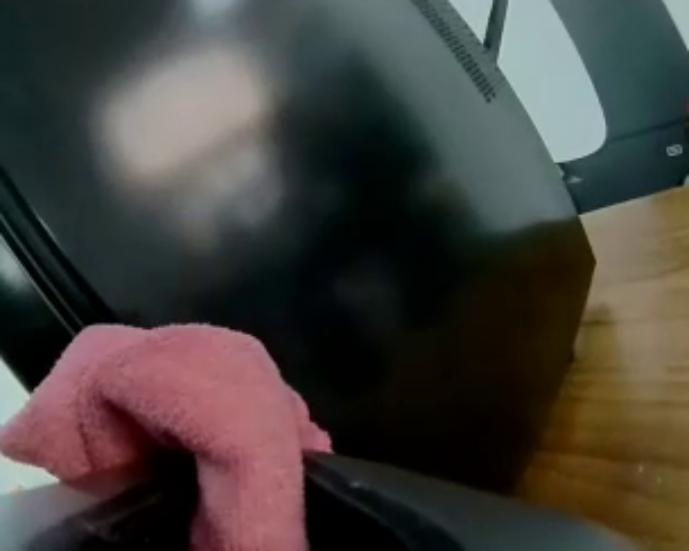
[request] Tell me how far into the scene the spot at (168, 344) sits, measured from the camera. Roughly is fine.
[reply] 8 centimetres
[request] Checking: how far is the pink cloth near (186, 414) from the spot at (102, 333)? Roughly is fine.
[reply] 4 centimetres
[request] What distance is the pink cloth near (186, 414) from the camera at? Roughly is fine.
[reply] 7 centimetres
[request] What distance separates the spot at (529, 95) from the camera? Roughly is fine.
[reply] 110 centimetres
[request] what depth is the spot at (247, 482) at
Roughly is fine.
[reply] 7 centimetres
